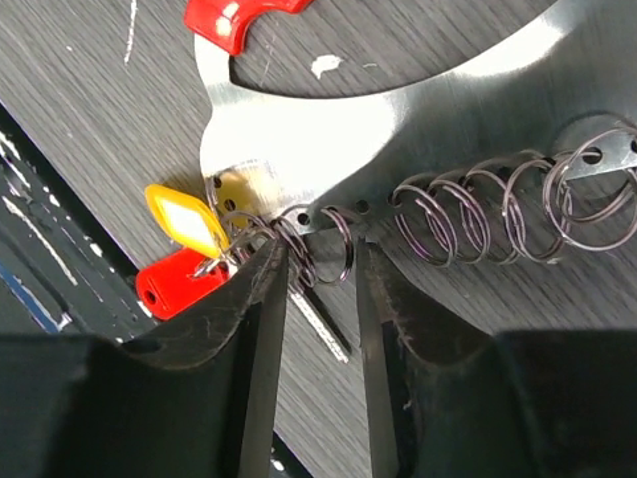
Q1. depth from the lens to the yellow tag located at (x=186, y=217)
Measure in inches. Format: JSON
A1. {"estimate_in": 6.6}

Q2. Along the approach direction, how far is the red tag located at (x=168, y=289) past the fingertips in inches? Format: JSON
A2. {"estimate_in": 0.5}

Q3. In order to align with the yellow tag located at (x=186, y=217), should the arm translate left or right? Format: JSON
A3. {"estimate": "left"}

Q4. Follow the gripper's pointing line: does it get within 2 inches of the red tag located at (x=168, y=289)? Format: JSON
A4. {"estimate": false}

